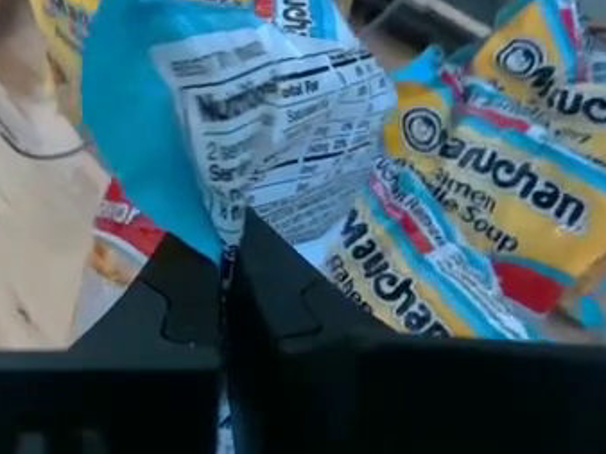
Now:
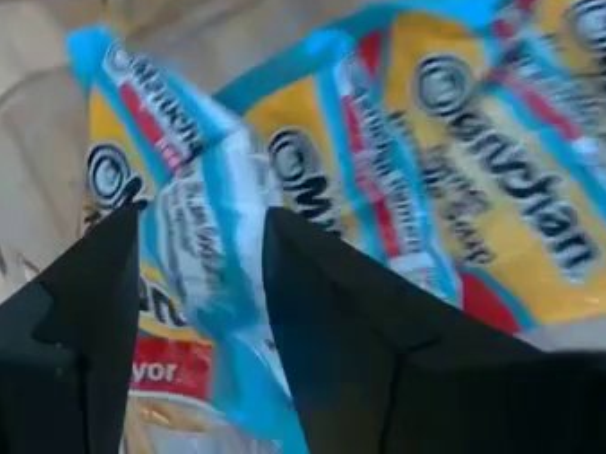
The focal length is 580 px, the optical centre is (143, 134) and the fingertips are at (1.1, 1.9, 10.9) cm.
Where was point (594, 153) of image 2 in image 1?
[547, 134]
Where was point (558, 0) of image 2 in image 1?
[484, 58]
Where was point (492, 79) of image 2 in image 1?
[456, 114]
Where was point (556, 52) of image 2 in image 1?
[500, 90]
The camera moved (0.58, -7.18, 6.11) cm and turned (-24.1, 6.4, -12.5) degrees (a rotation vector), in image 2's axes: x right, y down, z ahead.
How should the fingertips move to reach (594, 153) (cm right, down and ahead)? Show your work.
Same point in image 1: (547, 134)
Lens distortion: small
Without the rotation = (547, 134) rotated by (24.1, -6.4, 12.5) degrees = (494, -30)
Parallax in y = -30 − 153 = -183 px
Pixels from centre = -30 − 134 = -164 px
Depth = (focal length × move down − pixels from centre × move ahead) / parallax = (580 × (-7.18) − (-164) × 6.11) / (-183) = (-4164.4 − (-1002.04)) / (-183) = -3162.36 / (-183) = 17.3 cm
Right of the camera ≈ 13.7 cm
Down from the camera ≈ 0.6 cm
Offset = (right, down, depth) − fingertips = (13.7, 0.6, 17.3) − (1.1, 1.9, 10.9) = (12.6, -1.3, 6.4) cm
Would the fingertips close on that exact spot? no
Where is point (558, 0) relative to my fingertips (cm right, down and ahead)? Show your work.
Same point in image 1: (484, 58)
Lens distortion: small
Without the rotation = (484, 58) rotated by (24.1, -6.4, 12.5) degrees = (474, -126)
Parallax in y = -126 − 0 = -126 px
Pixels from centre = -126 − 134 = -260 px
Depth = (focal length × move down − pixels from centre × move ahead) / parallax = (580 × (-7.18) − (-260) × 6.11) / (-126) = (-4164.4 − (-1588.6)) / (-126) = -2575.8 / (-126) = 20.4 cm
Right of the camera ≈ 14.8 cm
Down from the camera ≈ -4.8 cm
Offset = (right, down, depth) − fingertips = (14.8, -4.8, 20.4) − (1.1, 1.9, 10.9) = (13.7, -6.7, 9.5) cm
Would the fingertips close on that exact spot? no
